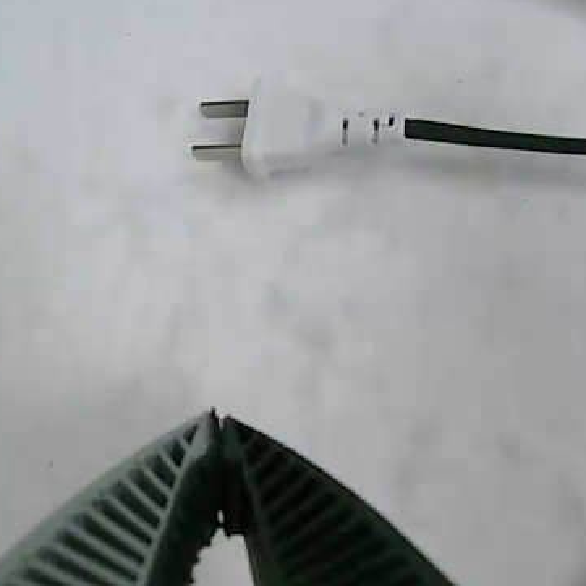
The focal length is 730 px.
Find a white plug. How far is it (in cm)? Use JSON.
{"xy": [295, 131], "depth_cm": 15.9}
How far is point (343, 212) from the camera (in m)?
0.161
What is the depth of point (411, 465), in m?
0.145
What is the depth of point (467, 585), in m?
0.138
